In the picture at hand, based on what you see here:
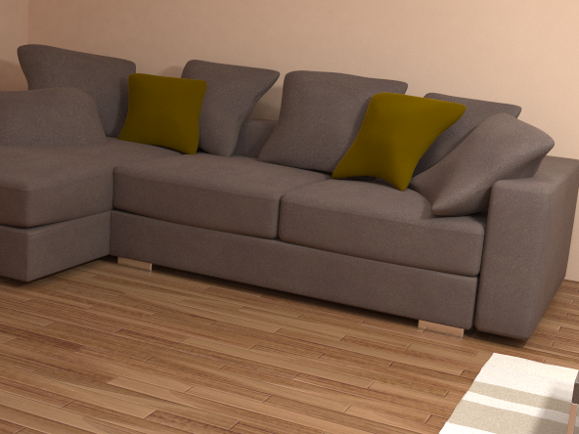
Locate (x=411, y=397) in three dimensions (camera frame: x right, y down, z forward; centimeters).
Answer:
(47, 70, 335)

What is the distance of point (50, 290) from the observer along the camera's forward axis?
429 cm

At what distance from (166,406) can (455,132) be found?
2283 millimetres

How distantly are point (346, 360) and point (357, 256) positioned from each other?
66cm

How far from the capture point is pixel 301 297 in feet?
14.7

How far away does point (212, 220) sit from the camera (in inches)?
176

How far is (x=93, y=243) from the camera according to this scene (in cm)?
465

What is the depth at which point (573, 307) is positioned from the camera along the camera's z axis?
4651mm

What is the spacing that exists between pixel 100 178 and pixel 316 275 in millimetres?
1273

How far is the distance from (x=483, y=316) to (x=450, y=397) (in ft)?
2.27

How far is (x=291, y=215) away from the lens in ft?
14.0

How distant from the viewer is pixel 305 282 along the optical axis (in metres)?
4.31

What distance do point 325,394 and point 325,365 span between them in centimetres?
29

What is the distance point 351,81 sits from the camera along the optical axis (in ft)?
16.6

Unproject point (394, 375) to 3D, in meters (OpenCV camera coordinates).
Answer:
(0.43, 0.65, 3.54)

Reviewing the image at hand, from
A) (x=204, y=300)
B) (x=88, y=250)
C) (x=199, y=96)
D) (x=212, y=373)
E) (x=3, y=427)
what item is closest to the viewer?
(x=3, y=427)

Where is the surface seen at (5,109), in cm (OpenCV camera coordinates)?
(-160, -60, 492)

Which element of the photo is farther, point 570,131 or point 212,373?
point 570,131

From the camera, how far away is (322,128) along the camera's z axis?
4.92 m

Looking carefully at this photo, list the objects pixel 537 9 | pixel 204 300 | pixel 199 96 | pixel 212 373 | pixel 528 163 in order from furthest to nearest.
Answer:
pixel 199 96 > pixel 537 9 > pixel 204 300 > pixel 528 163 > pixel 212 373

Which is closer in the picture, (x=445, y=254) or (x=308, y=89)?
(x=445, y=254)

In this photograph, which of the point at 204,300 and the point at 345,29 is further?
the point at 345,29

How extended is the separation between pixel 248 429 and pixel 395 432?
0.51 meters
